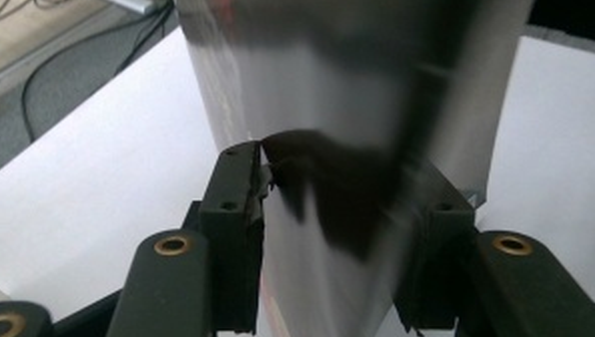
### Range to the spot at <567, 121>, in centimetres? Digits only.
38.2

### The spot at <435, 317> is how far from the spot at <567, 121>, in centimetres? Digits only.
36.6

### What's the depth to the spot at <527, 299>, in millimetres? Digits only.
63

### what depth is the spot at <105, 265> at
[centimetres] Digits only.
31.7

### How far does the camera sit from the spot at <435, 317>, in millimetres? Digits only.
88

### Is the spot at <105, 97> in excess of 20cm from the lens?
Yes

